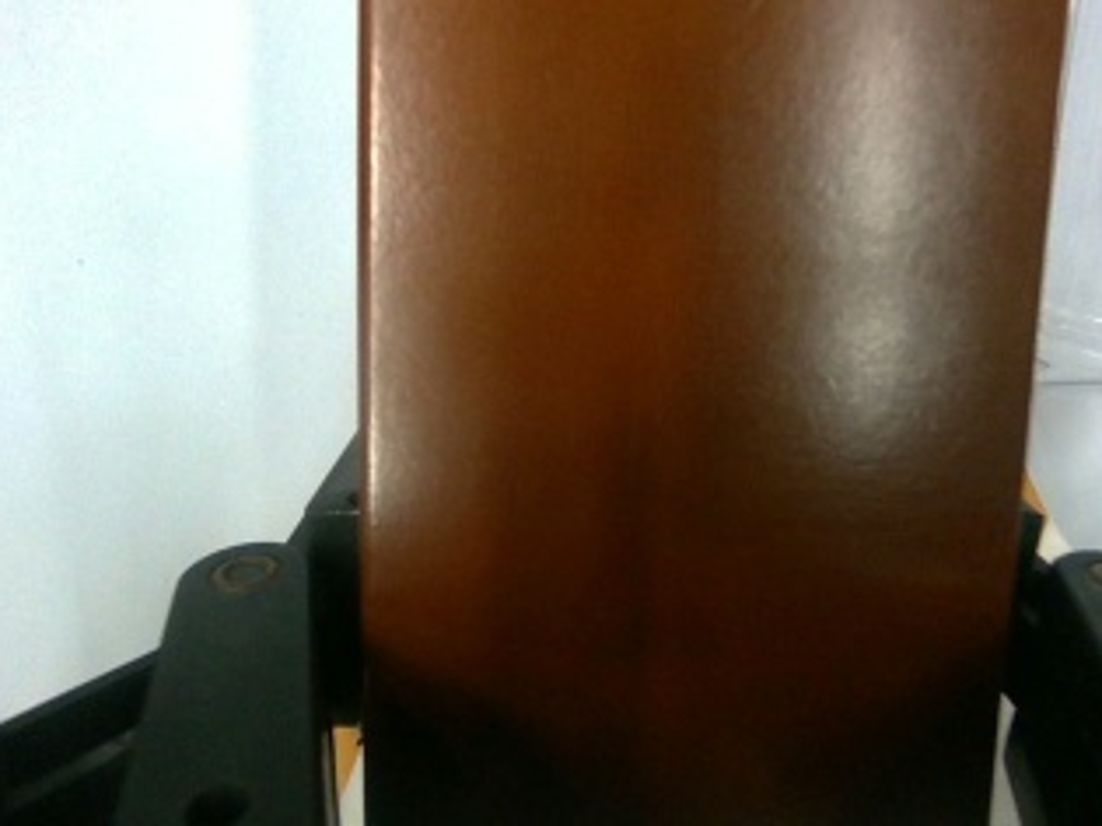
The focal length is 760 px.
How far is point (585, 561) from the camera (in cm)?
7.2
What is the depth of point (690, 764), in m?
0.07
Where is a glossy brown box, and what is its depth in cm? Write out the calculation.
Location: (711, 390)
Endpoints: (365, 406), (1026, 406)
Size in the image = 1026 - 365 = 661 px
True size ≈ 6.0 cm
Distance from the camera = focal length × true size / size in the image = 760 × 6.0 / 661 = 6.9 cm
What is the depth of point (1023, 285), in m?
0.07
